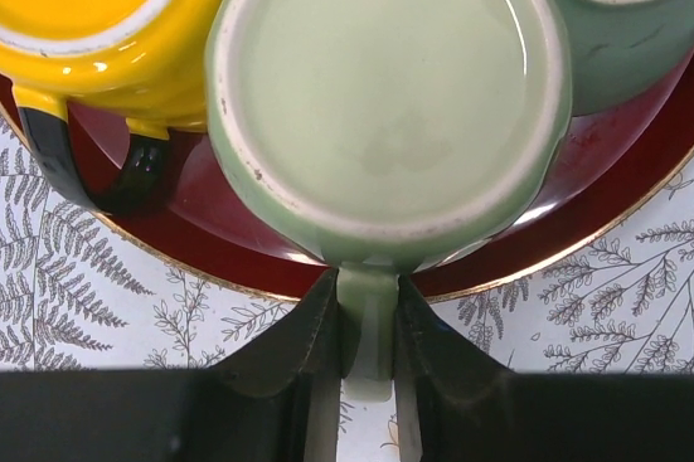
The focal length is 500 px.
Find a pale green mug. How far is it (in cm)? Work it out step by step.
Position in the image: (389, 81)
Opposite edges: (218, 17), (507, 226)
Size in pixels = sqrt((507 - 218)^2 + (226 - 17)^2) = 357 px
Real size: about 7.4 cm
Depth = focal length * real size / size in pixels = 500 * 7.4 / 357 = 10.4 cm
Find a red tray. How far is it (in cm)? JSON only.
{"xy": [685, 131], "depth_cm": 17.3}
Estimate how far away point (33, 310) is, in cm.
21.0
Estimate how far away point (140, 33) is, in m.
0.110
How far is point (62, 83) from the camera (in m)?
0.115
